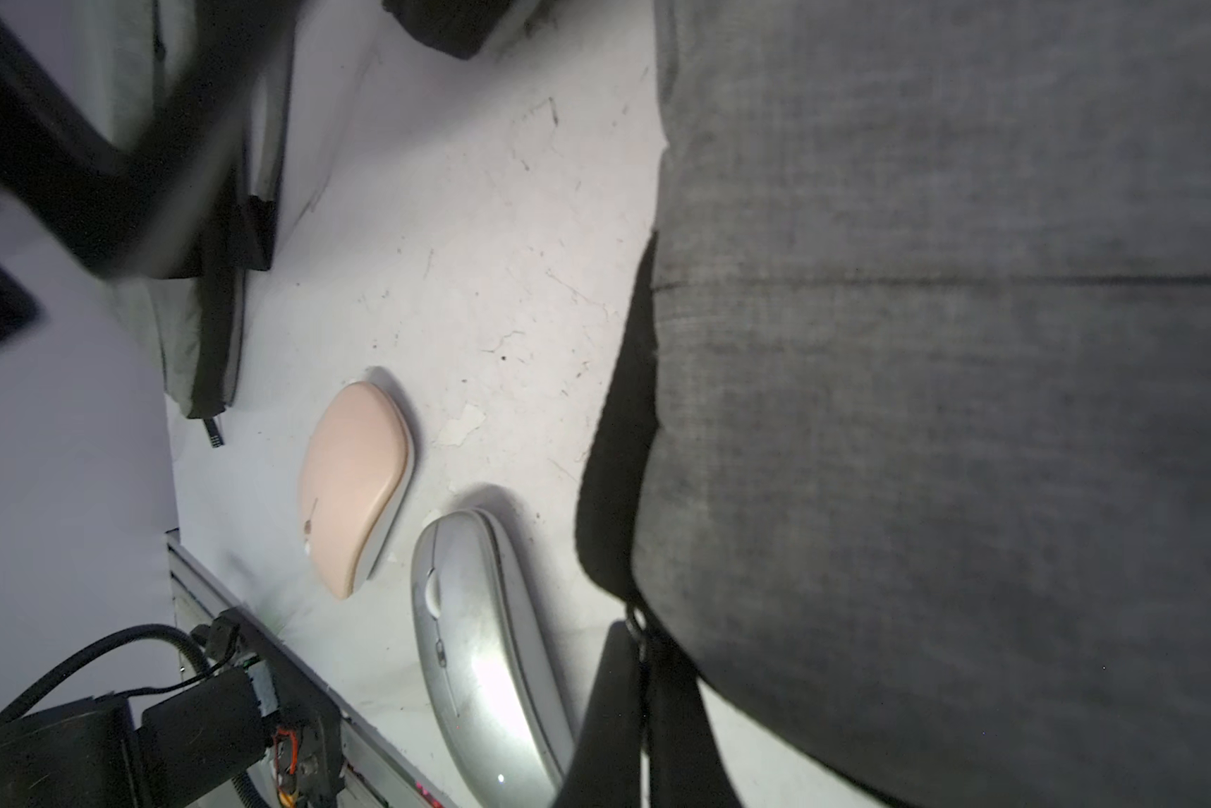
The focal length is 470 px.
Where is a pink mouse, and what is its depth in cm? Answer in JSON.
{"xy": [351, 473], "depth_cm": 21.0}
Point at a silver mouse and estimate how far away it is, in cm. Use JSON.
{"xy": [478, 658], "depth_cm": 15.7}
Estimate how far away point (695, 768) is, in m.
0.061
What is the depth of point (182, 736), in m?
0.292
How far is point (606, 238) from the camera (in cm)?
14.2
